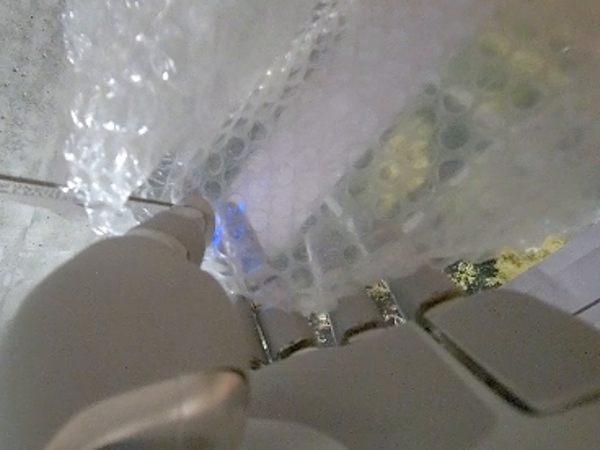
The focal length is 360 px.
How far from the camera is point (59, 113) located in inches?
28.79

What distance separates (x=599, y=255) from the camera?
16.36 inches

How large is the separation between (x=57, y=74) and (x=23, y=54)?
0.221 ft

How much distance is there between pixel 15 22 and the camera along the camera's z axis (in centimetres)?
58.5

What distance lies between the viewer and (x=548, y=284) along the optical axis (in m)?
0.430

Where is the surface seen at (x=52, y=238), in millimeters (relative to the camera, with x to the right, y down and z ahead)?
(-713, 34, 936)

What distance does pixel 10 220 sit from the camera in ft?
2.666

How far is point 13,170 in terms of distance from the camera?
740mm

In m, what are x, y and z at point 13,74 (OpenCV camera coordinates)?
(-0.549, -0.268, 0.629)

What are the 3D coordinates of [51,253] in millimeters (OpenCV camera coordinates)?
(-745, 76, 968)

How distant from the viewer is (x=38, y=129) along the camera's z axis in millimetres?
723

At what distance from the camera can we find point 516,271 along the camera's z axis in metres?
0.446

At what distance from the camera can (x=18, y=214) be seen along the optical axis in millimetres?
815

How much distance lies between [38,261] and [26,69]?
1.799ft
